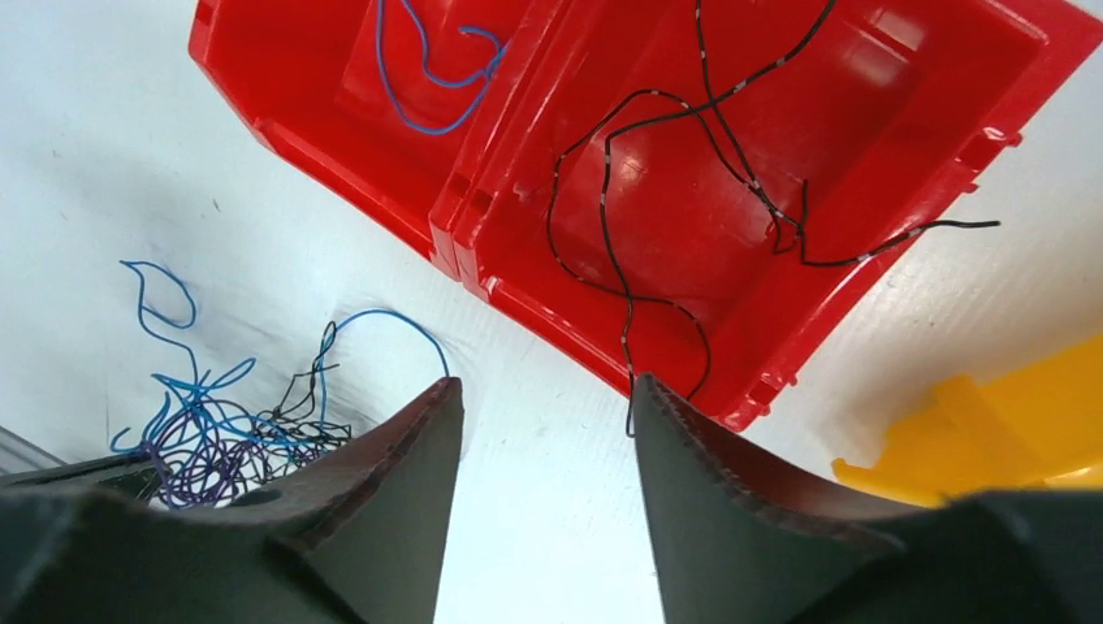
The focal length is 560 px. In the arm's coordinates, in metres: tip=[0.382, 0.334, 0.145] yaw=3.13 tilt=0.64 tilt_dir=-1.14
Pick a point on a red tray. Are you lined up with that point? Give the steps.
Red tray: at (325, 143)
Going straight down, the gripper lands at: (624, 273)
Error right in the picture ≈ -0.125 m
Error up in the picture ≈ 0.058 m
Picture right, in the arm's axes = (cos(yaw), sin(yaw)) = (cos(3.13), sin(3.13)) = (-1.000, 0.012)
Picture up, in the arm's axes = (-sin(yaw), cos(yaw)) = (-0.012, -1.000)
Move = error right × picture right + error up × picture up = -0.125 × (-1.000, 0.012) + 0.058 × (-0.012, -1.000) = (0.124, -0.060) m
Goal = tip + move = (0.382, 0.334) + (0.124, -0.060) = (0.506, 0.274) m
Distance to move = √(0.124² + (-0.060)²) = 0.138 m
Lined up (within 0.02 m)? 0.138 ≥ 0.02, so no
